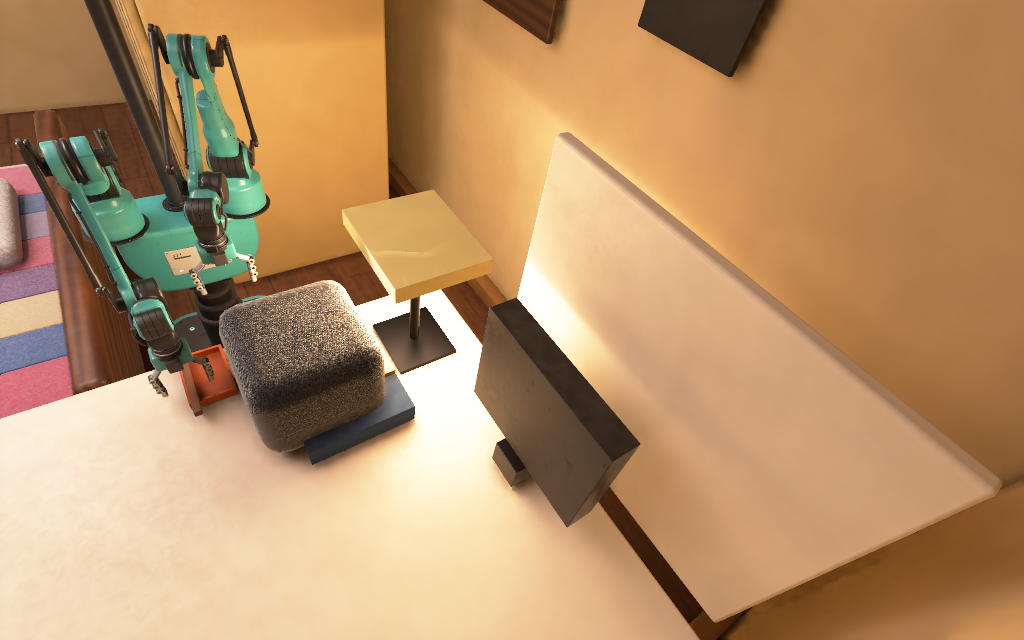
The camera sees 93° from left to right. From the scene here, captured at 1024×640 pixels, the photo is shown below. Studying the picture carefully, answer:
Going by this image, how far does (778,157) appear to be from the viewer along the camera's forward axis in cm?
130.5

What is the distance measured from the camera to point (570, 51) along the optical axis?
5.880ft

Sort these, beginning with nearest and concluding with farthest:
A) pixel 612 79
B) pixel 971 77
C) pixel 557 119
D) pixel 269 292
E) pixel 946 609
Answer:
pixel 946 609 < pixel 971 77 < pixel 612 79 < pixel 557 119 < pixel 269 292

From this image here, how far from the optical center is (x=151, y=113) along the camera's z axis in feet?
4.550

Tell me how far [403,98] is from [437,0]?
75.7 centimetres

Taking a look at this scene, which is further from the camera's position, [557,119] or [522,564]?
[557,119]

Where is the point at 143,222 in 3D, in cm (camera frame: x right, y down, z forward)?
(-113.4, -30.0, 151.1)

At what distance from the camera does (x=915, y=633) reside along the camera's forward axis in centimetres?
83.5

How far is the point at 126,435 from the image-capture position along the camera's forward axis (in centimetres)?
128.3

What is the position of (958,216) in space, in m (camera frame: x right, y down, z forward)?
(0.945, -0.219, 1.039)

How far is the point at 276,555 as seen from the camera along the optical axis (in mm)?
1155

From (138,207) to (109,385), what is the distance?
0.584 meters

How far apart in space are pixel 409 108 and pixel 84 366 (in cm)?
224.6

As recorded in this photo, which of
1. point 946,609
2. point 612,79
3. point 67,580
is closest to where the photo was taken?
point 946,609

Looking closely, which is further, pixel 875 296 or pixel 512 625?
pixel 875 296

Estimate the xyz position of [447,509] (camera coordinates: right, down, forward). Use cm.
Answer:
(-16.9, 49.8, 129.0)

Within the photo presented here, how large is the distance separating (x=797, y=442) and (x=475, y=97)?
2132 millimetres

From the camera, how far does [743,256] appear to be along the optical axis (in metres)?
1.484

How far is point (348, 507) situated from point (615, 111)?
1505 mm

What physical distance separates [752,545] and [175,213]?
6.109 ft

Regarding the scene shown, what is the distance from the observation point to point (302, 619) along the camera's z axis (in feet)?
3.544

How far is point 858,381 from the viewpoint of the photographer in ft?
2.403

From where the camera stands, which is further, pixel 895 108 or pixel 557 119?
pixel 557 119
